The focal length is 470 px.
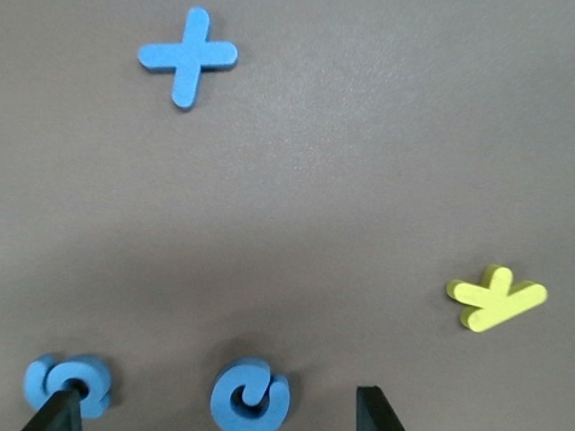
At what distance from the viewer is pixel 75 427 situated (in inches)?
5.46

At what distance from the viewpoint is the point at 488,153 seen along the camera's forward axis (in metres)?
0.19

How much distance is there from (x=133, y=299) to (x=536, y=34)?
7.57 inches

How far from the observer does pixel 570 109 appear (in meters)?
0.20

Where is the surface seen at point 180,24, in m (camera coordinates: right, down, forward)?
(-0.042, -0.075, 0.181)

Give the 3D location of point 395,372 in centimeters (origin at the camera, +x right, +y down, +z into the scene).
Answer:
(4.4, 6.5, 19.6)

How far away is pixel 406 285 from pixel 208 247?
8.2 centimetres

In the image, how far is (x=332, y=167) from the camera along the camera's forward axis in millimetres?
189

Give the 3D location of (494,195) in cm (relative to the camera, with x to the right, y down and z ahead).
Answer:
(8.3, -0.8, 19.5)

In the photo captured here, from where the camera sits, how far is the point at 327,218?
19.0 cm

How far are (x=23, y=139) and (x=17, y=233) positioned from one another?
0.123 feet

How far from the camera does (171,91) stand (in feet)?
0.60

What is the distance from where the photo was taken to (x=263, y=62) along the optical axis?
185 mm

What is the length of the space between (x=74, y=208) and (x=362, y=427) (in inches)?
5.26

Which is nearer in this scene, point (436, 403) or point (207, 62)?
point (207, 62)

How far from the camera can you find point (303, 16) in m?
0.18

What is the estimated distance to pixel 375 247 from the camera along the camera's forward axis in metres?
0.19

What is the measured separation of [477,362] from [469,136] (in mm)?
93

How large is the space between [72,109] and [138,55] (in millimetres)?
35
